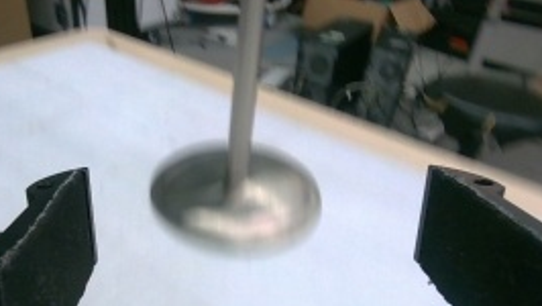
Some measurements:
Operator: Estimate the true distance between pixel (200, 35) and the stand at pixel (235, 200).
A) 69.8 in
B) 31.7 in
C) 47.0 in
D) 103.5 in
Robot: D
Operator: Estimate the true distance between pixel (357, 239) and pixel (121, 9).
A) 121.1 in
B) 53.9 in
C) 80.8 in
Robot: B
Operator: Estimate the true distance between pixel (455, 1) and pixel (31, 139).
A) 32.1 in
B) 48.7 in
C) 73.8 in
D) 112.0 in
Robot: D
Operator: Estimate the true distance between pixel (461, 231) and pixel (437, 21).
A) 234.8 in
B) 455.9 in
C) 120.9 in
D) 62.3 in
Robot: C
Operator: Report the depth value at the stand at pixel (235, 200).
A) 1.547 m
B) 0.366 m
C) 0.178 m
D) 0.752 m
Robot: B
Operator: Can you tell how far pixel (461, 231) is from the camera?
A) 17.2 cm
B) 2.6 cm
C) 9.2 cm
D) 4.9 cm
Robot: C
